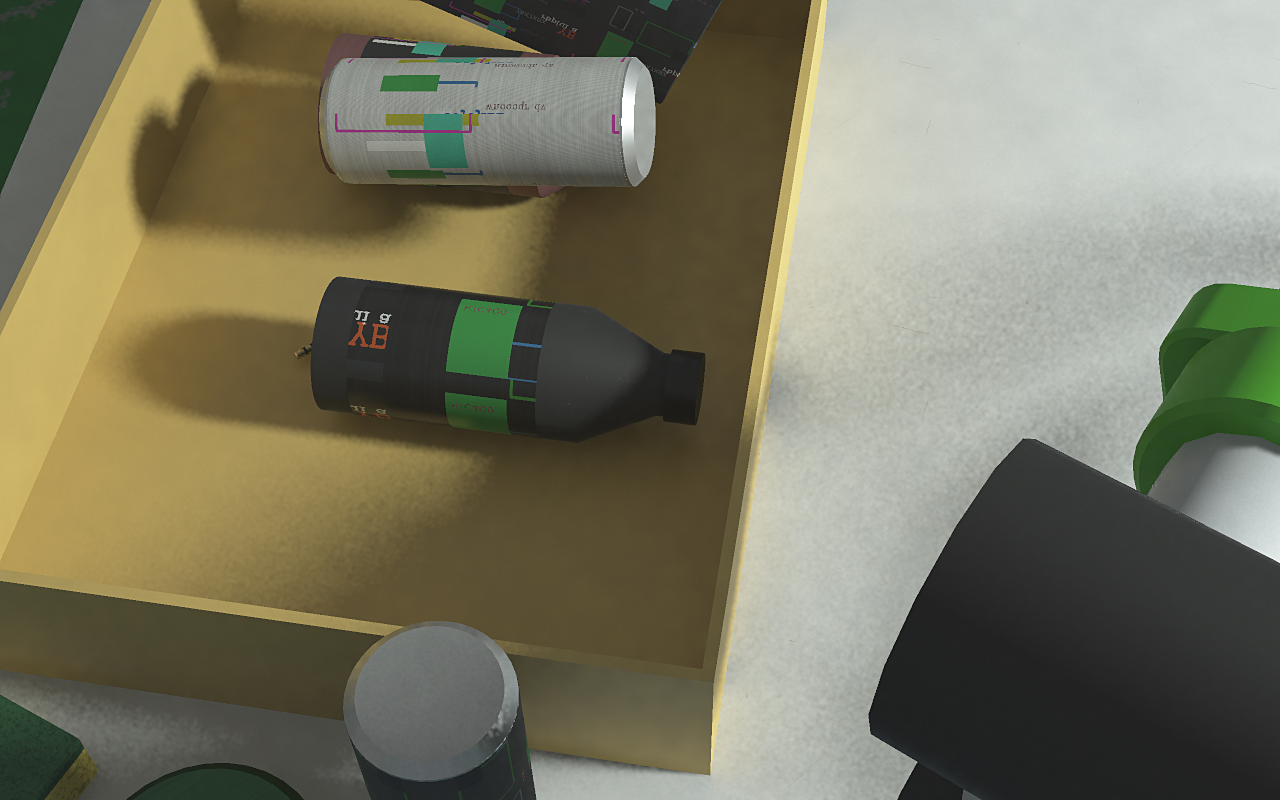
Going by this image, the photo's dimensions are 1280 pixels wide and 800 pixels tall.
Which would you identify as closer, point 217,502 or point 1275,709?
point 1275,709

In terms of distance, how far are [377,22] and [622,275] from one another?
21.0 cm

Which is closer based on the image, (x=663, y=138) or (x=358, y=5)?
(x=663, y=138)

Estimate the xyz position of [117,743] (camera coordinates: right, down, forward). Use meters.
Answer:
(-0.197, 0.130, 0.667)

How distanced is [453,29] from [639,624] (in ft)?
1.160

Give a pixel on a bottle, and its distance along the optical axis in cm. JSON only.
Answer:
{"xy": [492, 363], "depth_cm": 70.2}

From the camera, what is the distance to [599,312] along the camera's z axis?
720 mm

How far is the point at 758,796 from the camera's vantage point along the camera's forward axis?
0.650 meters

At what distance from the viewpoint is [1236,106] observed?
85.5 centimetres

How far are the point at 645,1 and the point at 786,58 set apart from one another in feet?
0.424

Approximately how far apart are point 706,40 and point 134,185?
288mm

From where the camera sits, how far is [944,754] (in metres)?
0.344

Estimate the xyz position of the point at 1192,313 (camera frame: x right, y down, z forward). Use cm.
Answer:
(17.1, -2.7, 54.8)

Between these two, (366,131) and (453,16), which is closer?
(366,131)

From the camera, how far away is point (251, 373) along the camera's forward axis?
0.765 metres

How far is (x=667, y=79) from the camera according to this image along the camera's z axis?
80.3 cm

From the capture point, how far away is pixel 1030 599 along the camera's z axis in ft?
1.079

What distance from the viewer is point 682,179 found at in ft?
2.717
